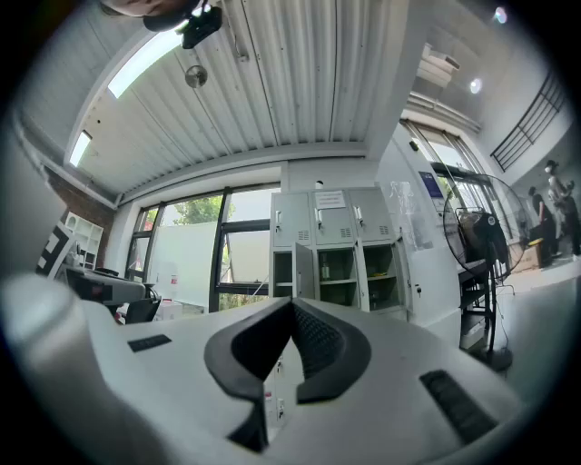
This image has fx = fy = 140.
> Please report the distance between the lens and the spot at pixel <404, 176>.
149.3 centimetres
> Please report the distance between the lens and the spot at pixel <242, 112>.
126.3 centimetres
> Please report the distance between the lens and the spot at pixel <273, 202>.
105.7 centimetres
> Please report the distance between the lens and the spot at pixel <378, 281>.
103.3 centimetres
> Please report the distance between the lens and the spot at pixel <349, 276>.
101.2 centimetres
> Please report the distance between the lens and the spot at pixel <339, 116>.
133.1 centimetres
